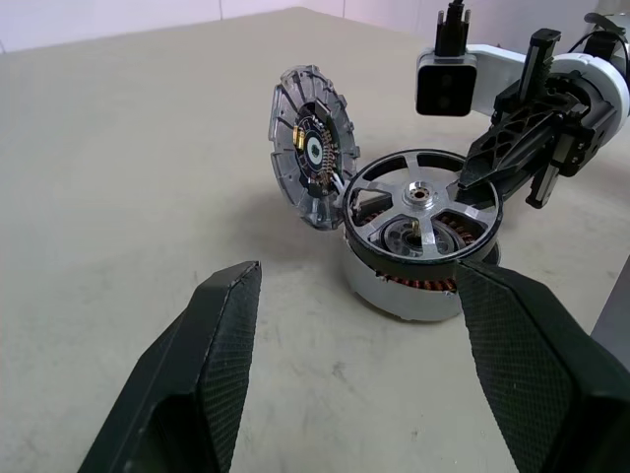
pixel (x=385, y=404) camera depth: 15.7 centimetres
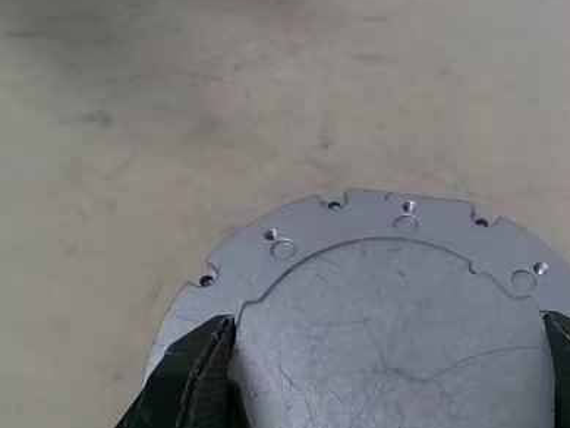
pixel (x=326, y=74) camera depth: 19.6 centimetres
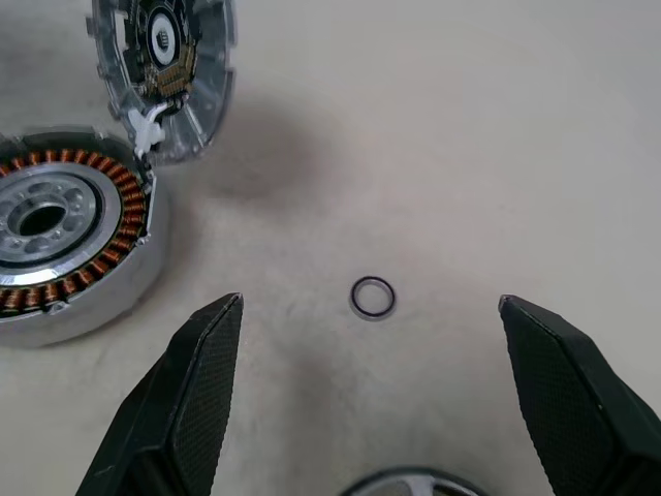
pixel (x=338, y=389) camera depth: 14.6 centimetres
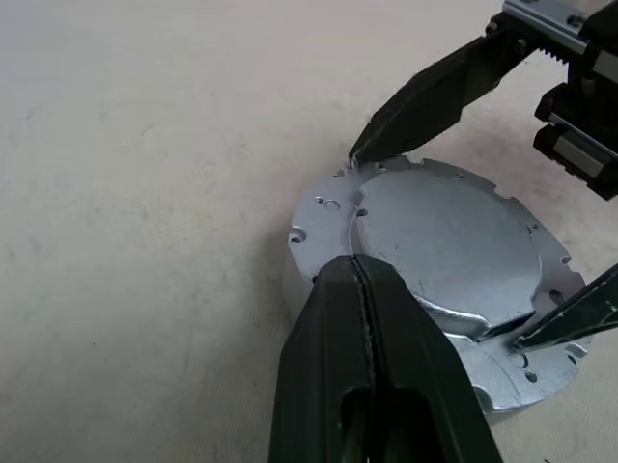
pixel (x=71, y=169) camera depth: 15.8 centimetres
